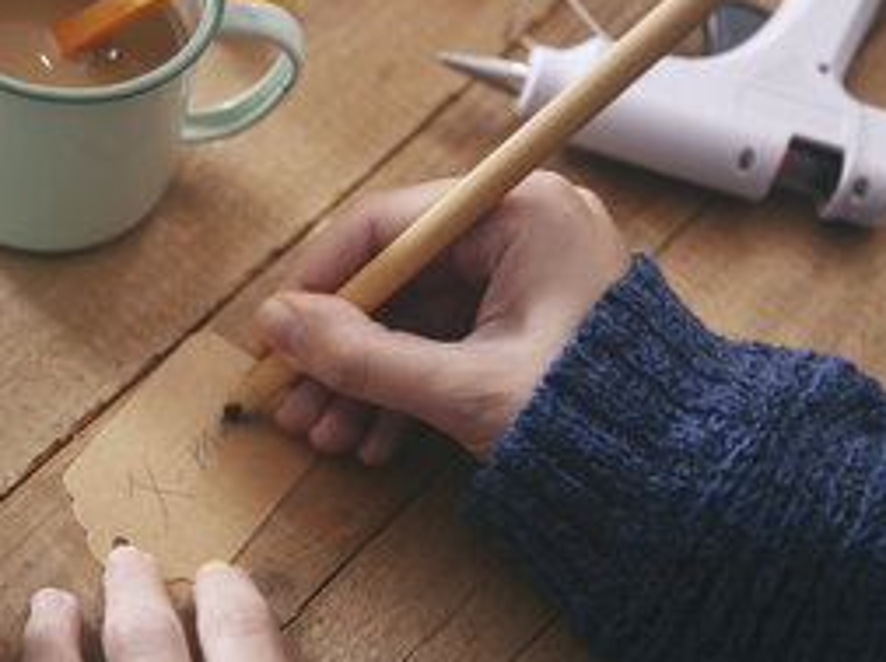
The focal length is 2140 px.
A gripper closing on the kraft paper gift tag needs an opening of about 5 cm.
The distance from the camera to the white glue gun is 62 cm.
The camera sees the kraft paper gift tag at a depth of 56 cm.
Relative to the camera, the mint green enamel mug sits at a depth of 53 cm.
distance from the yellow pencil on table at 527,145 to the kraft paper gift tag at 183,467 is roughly 12 cm
